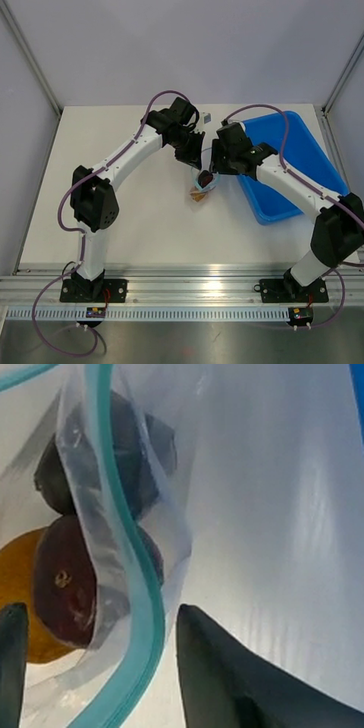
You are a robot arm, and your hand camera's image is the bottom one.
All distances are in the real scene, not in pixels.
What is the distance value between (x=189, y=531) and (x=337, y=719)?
0.213 m

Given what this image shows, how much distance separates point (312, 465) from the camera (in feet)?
0.910

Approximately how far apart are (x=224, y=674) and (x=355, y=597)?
0.667 ft

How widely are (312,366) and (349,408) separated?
2.6cm

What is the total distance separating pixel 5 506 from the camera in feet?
0.965

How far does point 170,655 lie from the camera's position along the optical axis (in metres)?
0.304

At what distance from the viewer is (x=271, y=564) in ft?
0.946

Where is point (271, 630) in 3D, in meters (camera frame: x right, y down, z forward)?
(0.044, 0.042, 0.294)

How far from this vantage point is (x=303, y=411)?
27.3 centimetres

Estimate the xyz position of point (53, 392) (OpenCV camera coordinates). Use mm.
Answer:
(-65, -78, 283)

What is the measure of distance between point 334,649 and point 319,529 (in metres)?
0.060

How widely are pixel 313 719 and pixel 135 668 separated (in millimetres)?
94

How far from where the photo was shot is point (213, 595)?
0.966 ft

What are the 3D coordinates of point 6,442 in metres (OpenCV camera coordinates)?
(-0.091, -0.054, 0.289)

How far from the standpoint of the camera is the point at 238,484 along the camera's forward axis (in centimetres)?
28.3

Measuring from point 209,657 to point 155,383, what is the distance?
197 mm

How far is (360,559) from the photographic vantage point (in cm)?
28.3

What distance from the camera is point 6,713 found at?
0.368ft
